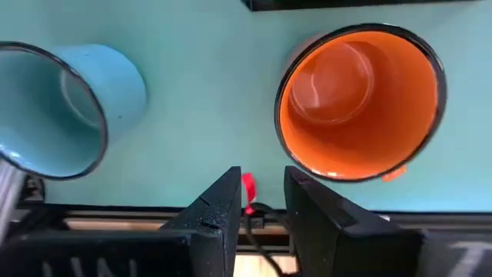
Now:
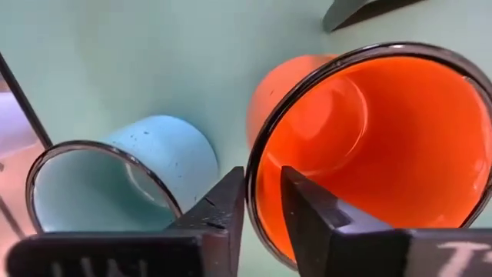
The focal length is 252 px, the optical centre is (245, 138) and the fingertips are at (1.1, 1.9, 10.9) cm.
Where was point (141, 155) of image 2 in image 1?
[81, 69]
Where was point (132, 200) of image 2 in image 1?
[62, 113]
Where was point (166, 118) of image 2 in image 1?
[109, 49]
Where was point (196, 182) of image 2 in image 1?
[125, 106]
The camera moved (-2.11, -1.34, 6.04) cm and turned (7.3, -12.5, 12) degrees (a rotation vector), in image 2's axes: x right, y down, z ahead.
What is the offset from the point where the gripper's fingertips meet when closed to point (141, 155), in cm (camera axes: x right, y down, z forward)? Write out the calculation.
In image 1: (81, 69)
Lens distortion: small
Without the rotation = (81, 69) rotated by (-7.3, 12.5, -12) degrees = (146, 134)
Parallax in y = 134 - 155 = -21 px
Pixels from centre = 134 - 138 = -4 px
Depth = (focal length × move down - pixels from centre × move ahead) / parallax = (252 × (-1.34) - (-4) × 6.04) / (-21) = (-337.68 - (-24.16)) / (-21) = -313.52 / (-21) = 14.9 cm
Right of the camera = (x - centre x) × depth / focal length = (141 - 245) × 14.9 / 252 = -6.1 cm
Down from the camera = (y - centre y) × depth / focal length = (155 - 138) × 14.9 / 252 = 1.0 cm
Offset = (right, down, depth) - fingertips = (-6.1, 1.0, 14.9) - (1.1, 1.9, 10.9) = (-7.2, -0.9, 4.0) cm
Is that point where the fingertips would close? no
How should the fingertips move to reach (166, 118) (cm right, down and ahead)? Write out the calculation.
In image 1: (109, 49)
Lens distortion: small
Without the rotation = (109, 49) rotated by (-7.3, 12.5, -12) degrees = (166, 111)
Parallax in y = 111 - 118 = -7 px, too small to triangulate
Estimated depth ≈ 22.1 cm
Right of the camera = (x - centre x) × depth / focal length = (166 - 245) × 22.1 / 252 = -6.9 cm
Down from the camera = (y - centre y) × depth / focal length = (118 - 138) × 22.1 / 252 = -1.8 cm
Offset = (right, down, depth) - fingertips = (-6.9, -1.8, 22.1) - (1.1, 1.9, 10.9) = (-8.0, -3.7, 11.2) cm
Is that point where the fingertips would close? no
